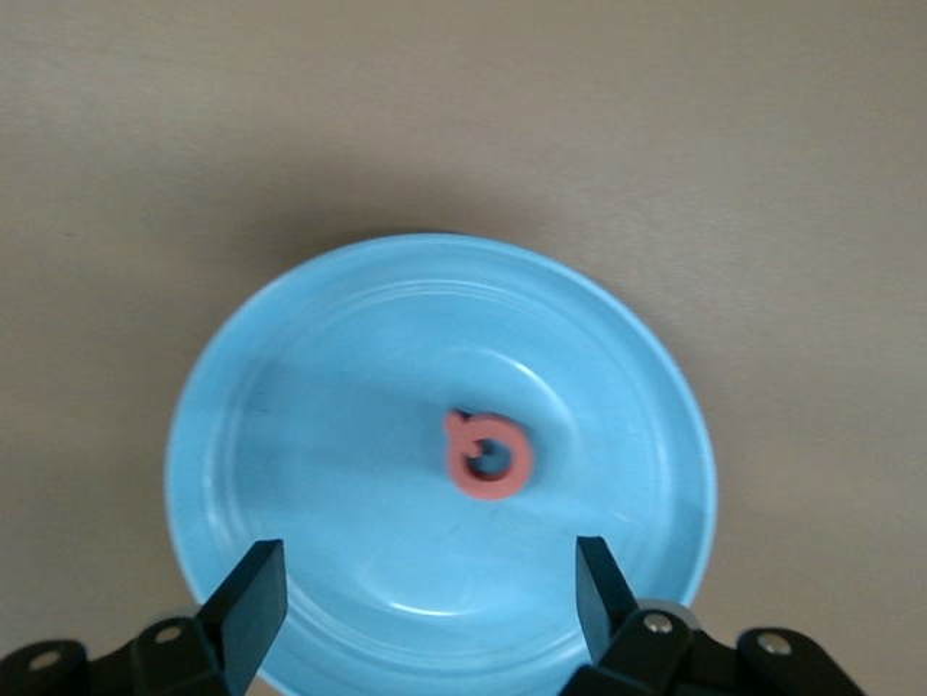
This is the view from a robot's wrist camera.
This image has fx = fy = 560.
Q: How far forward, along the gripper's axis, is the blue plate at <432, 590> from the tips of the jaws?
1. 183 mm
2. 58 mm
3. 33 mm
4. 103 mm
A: 2
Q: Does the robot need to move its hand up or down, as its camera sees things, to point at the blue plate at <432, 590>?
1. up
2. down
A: 2
